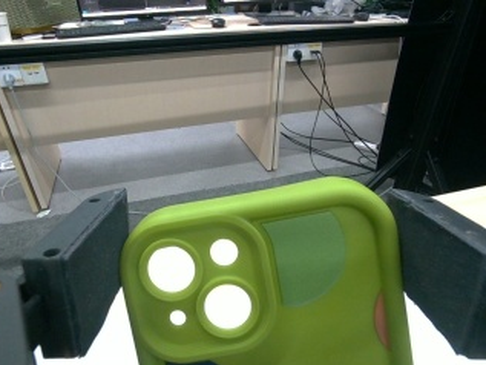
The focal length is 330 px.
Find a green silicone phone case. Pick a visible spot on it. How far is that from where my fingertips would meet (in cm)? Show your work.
Where the fingertips would meet: pixel (256, 206), depth ≈ 11.4 cm
Green silicone phone case: pixel (308, 230), depth ≈ 8.7 cm
Ahead = object depth - fingertip depth = 8.7 - 11.4 = -2.7 cm
Right of the fingertips ≈ 1.2 cm
Down from the fingertips ≈ 0.5 cm
Straight-line distance = √(ahead² + right² + down²) = √((-2.7)² + 1.2² + 0.5²) = 3.0 cm
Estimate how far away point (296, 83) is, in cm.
163.9
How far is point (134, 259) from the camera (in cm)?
8.8
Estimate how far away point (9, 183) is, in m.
1.837
